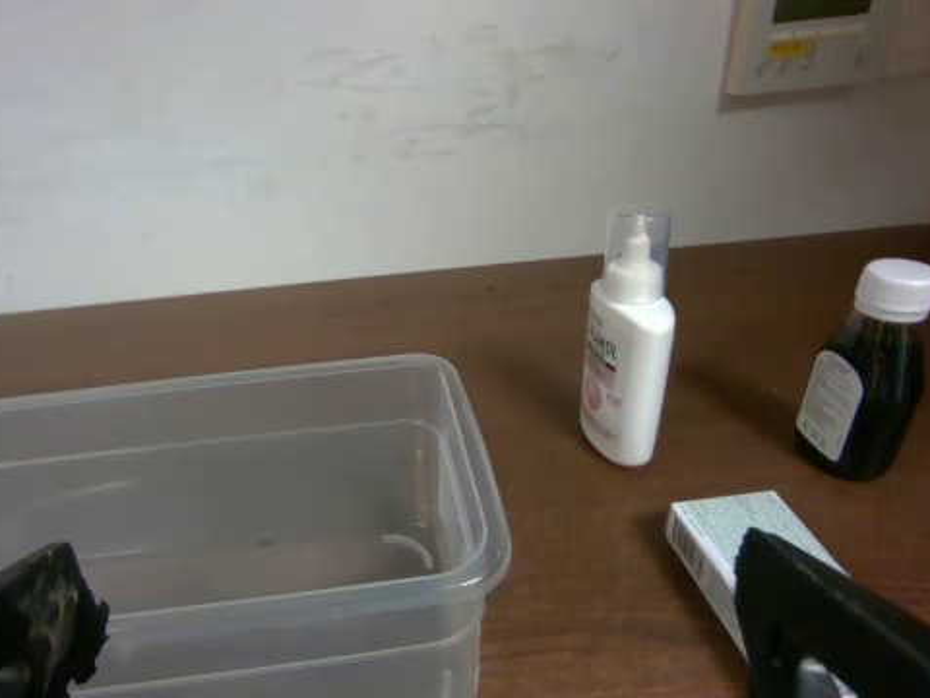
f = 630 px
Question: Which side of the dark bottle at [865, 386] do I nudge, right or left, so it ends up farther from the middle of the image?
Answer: left

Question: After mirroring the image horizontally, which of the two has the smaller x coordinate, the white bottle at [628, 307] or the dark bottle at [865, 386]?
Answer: the dark bottle

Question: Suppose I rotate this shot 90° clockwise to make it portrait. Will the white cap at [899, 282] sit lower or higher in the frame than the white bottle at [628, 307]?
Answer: lower

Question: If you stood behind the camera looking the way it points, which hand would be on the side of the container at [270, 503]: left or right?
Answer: left

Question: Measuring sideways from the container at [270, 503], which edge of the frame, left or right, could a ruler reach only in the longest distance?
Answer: right

